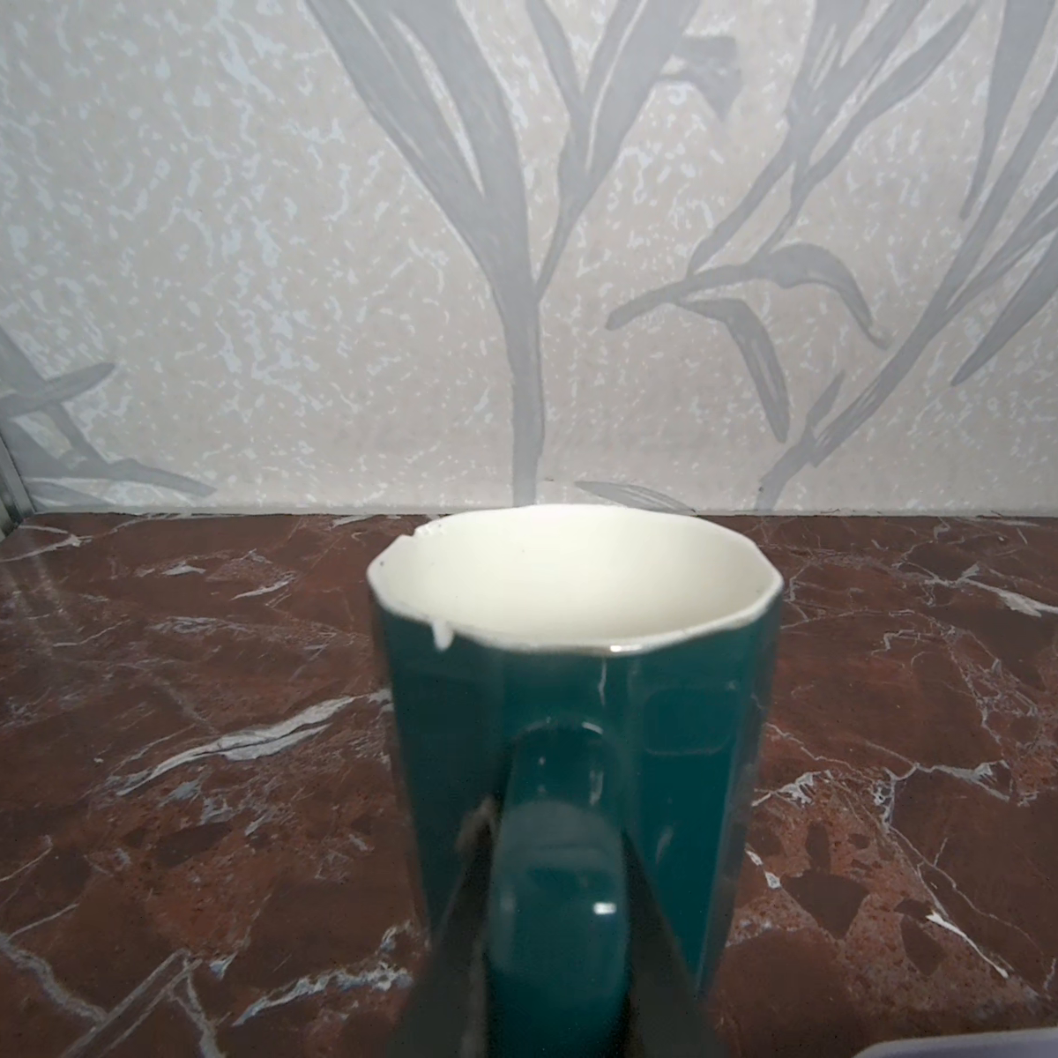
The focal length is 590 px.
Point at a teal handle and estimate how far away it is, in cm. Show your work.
Position in the image: (556, 875)
Edges: (489, 891), (626, 891)
Size in pixels = 626 - 489 = 137 px
Real size ≈ 1.5 cm
Depth = focal length * real size / size in pixels = 590 * 1.5 / 137 = 6.5 cm
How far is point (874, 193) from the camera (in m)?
0.398
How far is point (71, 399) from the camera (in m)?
0.421
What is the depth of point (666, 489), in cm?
49.5
